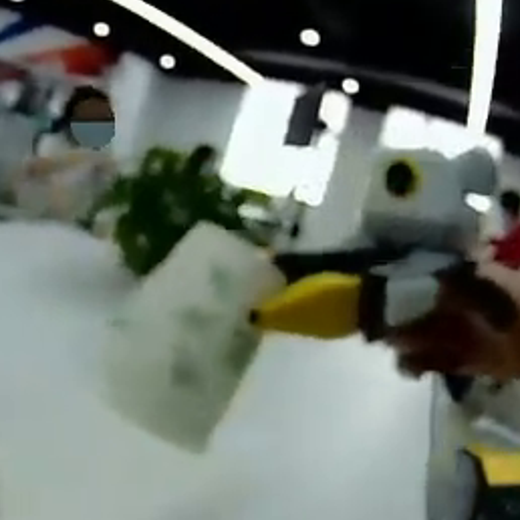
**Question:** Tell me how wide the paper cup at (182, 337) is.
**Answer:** 56 millimetres

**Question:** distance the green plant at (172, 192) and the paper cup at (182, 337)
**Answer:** 601 millimetres

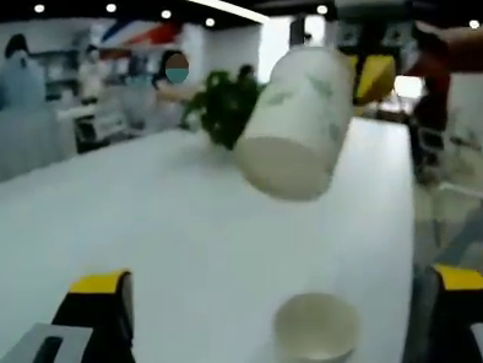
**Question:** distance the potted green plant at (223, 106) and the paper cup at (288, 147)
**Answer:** 674 millimetres

